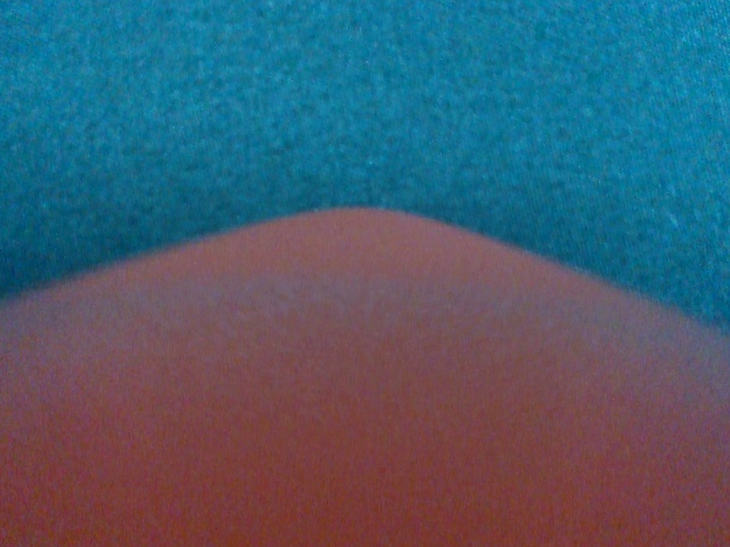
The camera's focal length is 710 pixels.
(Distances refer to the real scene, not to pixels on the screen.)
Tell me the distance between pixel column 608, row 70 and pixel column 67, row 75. ~0.076 m
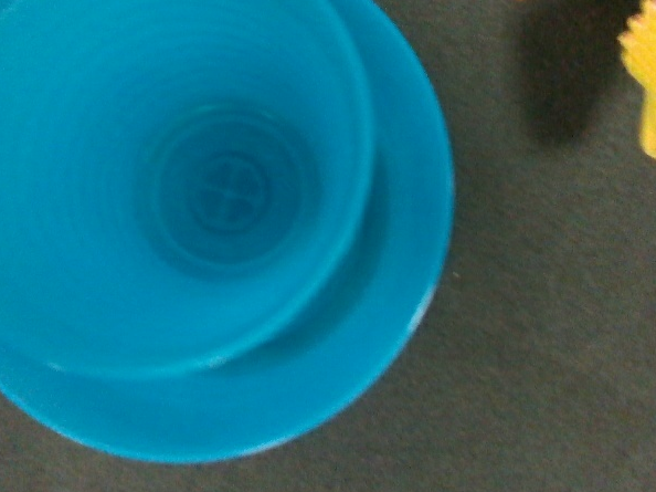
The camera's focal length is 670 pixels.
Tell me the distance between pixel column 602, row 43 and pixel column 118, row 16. ~0.133 m
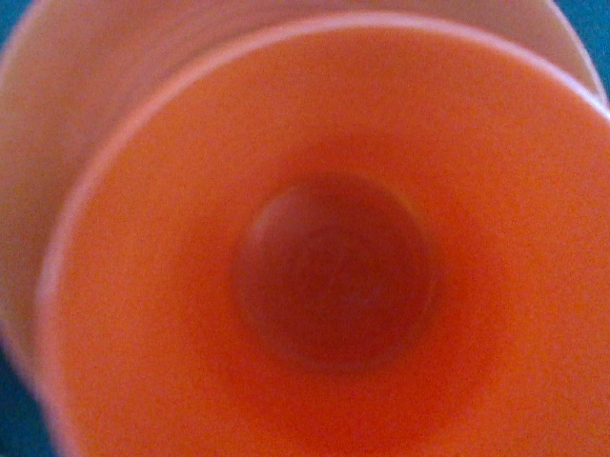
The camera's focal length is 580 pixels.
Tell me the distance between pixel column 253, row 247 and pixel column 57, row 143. ~0.053 m
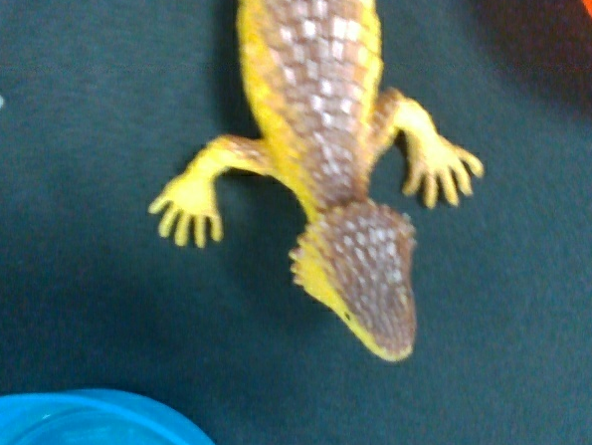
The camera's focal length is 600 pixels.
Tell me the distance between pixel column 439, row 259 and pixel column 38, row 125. ~0.140 m
